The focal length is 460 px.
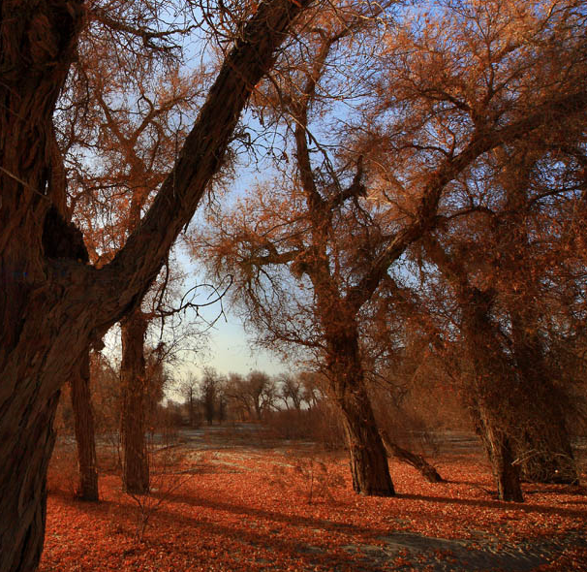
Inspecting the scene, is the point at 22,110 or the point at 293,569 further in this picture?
the point at 293,569

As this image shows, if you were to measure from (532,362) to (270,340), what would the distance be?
5.04m

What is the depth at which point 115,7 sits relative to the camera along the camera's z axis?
3.26 m

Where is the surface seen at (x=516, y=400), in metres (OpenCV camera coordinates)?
(3.93, 2.01, 8.41)

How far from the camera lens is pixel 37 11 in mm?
2052

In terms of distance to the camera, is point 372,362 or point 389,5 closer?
point 389,5

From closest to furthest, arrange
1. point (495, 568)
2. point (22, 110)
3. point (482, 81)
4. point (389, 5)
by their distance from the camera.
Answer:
1. point (22, 110)
2. point (389, 5)
3. point (495, 568)
4. point (482, 81)

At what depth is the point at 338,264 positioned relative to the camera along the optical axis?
32.3 feet

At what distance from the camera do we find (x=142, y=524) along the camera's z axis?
6613 millimetres

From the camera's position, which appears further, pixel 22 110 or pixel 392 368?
pixel 392 368

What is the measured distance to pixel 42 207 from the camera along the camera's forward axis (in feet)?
7.29

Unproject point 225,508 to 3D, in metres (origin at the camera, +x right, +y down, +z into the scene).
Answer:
(-1.33, 4.27, 9.04)

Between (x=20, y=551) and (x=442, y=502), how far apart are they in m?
9.07

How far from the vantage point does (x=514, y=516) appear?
8.25m

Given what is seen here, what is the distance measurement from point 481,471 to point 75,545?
460 inches

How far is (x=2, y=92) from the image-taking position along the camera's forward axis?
2148mm

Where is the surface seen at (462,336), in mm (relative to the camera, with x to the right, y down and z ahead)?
(3095, 917, 8642)

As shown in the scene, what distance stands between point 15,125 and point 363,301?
812cm

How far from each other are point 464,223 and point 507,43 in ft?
11.1

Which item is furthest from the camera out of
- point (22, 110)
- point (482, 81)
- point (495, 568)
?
point (482, 81)

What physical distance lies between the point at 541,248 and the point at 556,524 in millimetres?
4480

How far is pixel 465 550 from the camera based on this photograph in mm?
6638

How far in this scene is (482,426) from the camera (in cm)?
941
